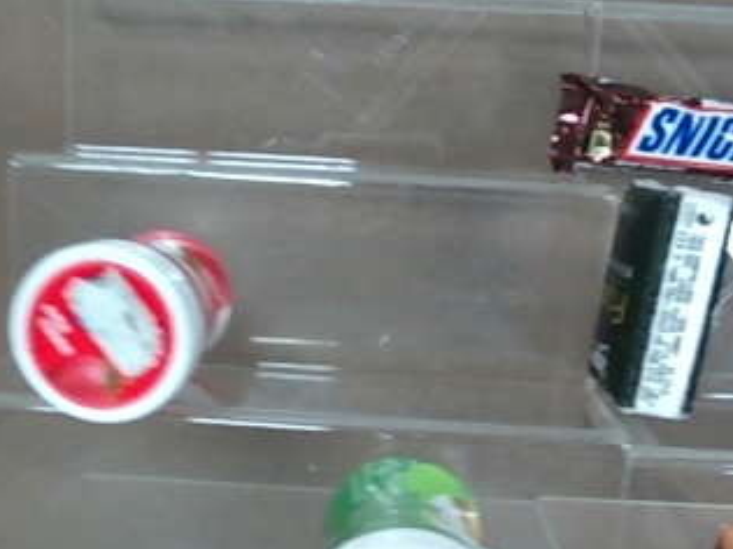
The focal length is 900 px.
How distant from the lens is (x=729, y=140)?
0.376m

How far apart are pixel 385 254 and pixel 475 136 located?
70 millimetres

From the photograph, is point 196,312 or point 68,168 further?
point 68,168

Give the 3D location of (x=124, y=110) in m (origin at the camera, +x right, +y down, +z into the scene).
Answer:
(-0.114, -0.077, 0.430)

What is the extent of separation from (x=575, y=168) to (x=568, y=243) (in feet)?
0.159

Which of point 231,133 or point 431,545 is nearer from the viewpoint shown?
point 431,545

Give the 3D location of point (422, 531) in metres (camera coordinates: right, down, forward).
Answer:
(0.014, 0.067, 0.228)

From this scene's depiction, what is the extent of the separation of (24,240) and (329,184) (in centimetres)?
15.0

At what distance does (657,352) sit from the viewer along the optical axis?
0.293 meters

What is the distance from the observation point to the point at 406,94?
0.425m

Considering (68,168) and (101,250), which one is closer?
(101,250)

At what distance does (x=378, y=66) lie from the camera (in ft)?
1.392

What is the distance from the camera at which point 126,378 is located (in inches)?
10.56

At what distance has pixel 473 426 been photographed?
29.4 cm

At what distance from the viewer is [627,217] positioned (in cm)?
31.8

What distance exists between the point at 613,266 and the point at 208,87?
8.30 inches

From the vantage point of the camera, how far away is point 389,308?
1.428 ft
